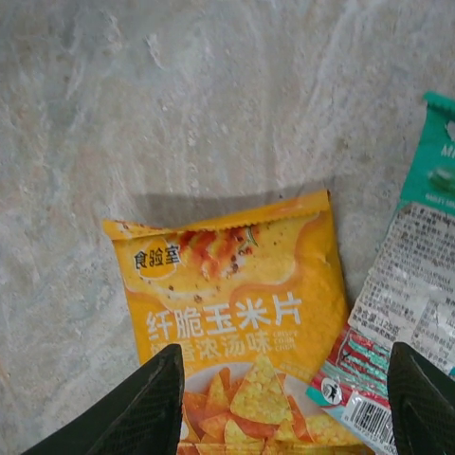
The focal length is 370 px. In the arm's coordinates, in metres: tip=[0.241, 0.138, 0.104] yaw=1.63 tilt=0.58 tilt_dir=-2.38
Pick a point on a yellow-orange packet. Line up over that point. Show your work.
Yellow-orange packet: at (243, 313)
Spot straight below the gripper: (351, 305)
Offset right in the image: about -0.058 m
Offset up in the image: about -0.010 m
Image right, in the arm's axes = (cos(yaw), sin(yaw)) = (cos(1.63), sin(1.63)) = (-0.059, 0.998)
Image up, in the arm's axes = (-sin(yaw), cos(yaw)) = (-0.998, -0.059)
Move = offset right * image right + offset up * image up = -0.058 * (-0.059, 0.998) + (-0.010) * (-0.998, -0.059) = (0.013, -0.057) m
Goal = tip + move = (0.241, 0.138) + (0.013, -0.057) = (0.254, 0.081) m
Distance to move = sqrt(0.013^2 + (-0.057)^2) = 0.058 m
Lined up to begin with (within 0.02 m)? 0.058 >= 0.02, so no
